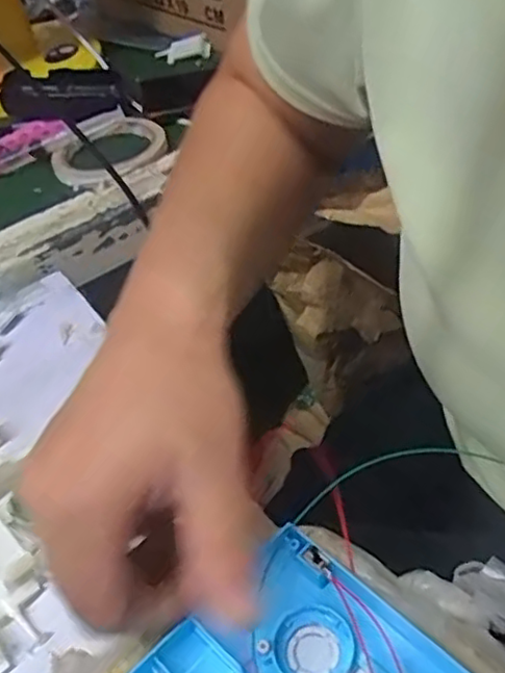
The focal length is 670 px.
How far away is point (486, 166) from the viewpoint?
224mm

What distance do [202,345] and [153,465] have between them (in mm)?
51

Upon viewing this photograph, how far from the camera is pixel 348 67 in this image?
28.8 centimetres

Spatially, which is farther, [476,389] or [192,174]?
[192,174]

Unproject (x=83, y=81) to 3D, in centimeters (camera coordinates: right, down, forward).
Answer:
(-15.9, -24.0, 64.4)

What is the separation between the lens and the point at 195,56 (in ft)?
2.31

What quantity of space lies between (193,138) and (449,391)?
202 millimetres

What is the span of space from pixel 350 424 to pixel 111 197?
25.1 centimetres

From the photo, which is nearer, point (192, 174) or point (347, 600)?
point (347, 600)

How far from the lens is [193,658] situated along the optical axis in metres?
0.25

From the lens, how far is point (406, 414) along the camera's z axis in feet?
1.38

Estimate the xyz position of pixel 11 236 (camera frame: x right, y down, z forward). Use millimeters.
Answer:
(-176, -73, 496)

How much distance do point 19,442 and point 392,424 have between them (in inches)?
8.91

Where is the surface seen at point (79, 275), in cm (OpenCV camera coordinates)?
(-13.0, -4.6, 50.6)

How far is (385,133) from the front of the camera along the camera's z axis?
0.26 m

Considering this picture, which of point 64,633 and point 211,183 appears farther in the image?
point 211,183

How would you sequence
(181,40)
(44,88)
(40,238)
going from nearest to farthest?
(40,238)
(44,88)
(181,40)

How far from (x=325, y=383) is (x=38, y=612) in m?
0.49

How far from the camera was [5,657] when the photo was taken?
0.29m

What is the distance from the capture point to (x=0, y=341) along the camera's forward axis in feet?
1.44

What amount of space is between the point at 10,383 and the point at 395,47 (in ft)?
0.96

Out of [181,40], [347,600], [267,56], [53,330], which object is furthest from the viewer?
[181,40]

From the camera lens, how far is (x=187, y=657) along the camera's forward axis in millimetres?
248
